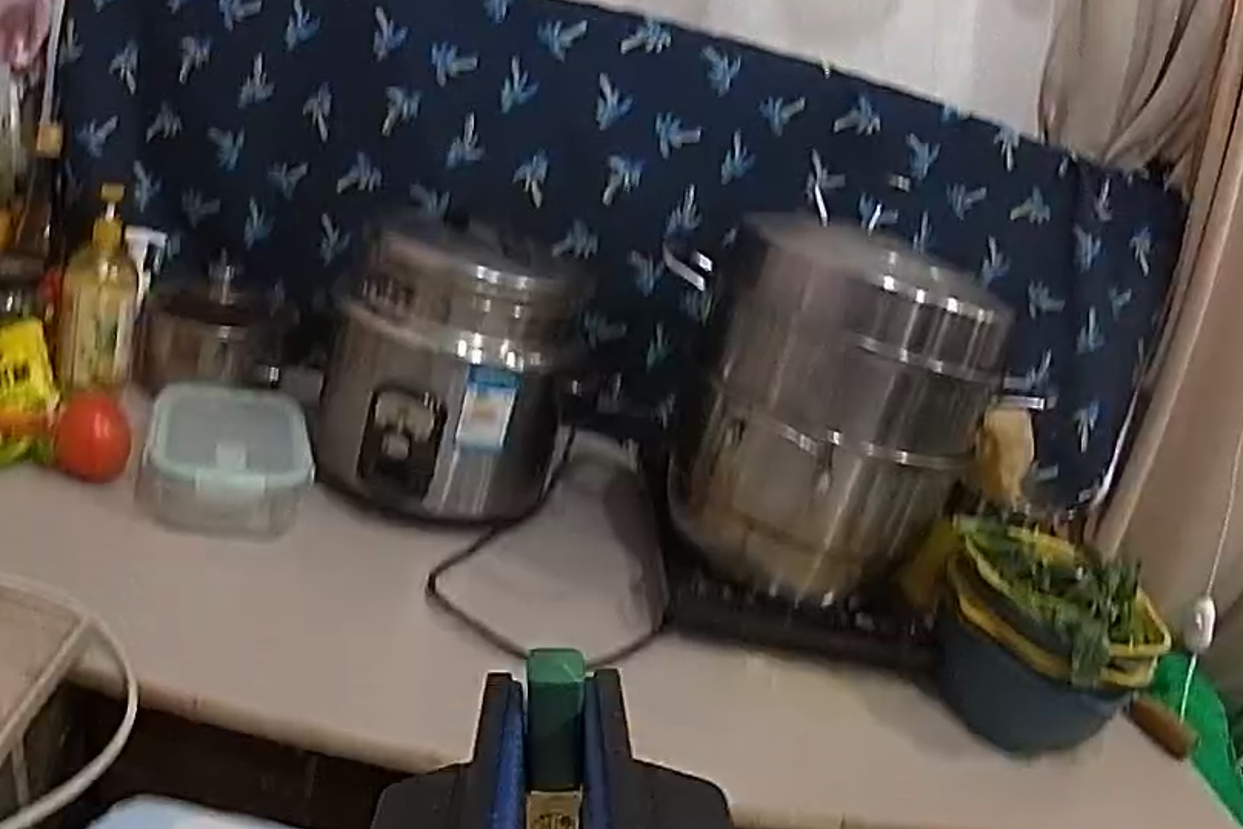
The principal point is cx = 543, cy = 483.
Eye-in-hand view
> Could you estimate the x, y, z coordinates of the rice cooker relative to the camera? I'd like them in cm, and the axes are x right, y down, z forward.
-8.9, -6.4, 83.2
